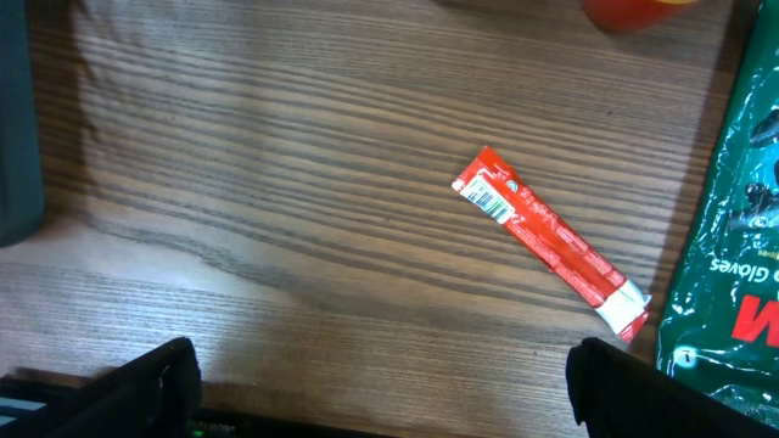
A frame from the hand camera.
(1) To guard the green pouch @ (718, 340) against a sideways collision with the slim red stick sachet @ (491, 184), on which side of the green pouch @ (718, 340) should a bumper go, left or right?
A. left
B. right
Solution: A.
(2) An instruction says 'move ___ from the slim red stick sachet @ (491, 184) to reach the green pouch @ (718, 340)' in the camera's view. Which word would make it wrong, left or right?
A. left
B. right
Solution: A.
